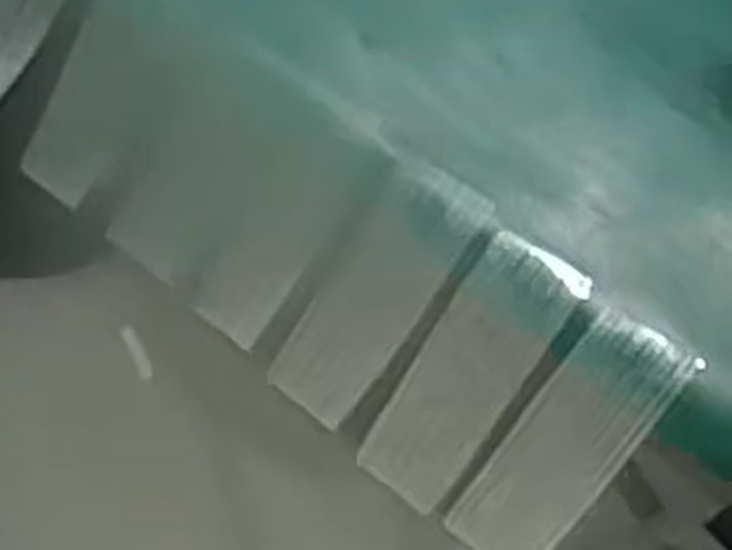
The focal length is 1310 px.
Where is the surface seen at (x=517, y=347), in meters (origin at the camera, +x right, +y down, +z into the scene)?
(0.028, 0.014, 0.242)

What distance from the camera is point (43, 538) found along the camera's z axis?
106.7 centimetres

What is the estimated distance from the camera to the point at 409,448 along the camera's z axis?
250mm

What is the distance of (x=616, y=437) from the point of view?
0.23m

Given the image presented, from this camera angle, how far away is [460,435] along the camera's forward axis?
246 millimetres

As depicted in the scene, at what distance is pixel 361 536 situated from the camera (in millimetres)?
974

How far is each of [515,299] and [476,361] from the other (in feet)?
0.05

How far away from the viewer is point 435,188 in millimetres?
244

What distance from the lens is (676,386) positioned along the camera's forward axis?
22.9 cm

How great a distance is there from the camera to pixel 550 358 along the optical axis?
239mm

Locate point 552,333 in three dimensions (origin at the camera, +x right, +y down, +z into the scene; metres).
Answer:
(0.034, 0.011, 0.238)

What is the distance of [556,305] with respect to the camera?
0.24m

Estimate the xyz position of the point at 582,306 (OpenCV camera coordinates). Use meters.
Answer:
(0.039, 0.006, 0.236)

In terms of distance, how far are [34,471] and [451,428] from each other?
0.87 meters
